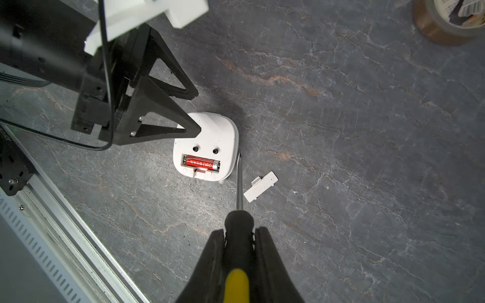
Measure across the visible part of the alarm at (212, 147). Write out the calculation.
Actual size ~ 9.3 cm
Edges: (174, 140), (237, 152)
Size in the image = sqrt((237 - 174)**2 + (152 - 140)**2) = 64 px
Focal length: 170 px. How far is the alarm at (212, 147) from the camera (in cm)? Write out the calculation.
Depth = focal length * actual size / size in the image = 170 * 9.3 / 64 = 24.7 cm
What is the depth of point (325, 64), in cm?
25.5
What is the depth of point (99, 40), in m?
0.115
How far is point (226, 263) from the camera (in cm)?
6.9
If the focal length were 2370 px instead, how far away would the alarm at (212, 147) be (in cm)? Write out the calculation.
Depth = focal length * actual size / size in the image = 2370 * 9.3 / 64 = 344.4 cm
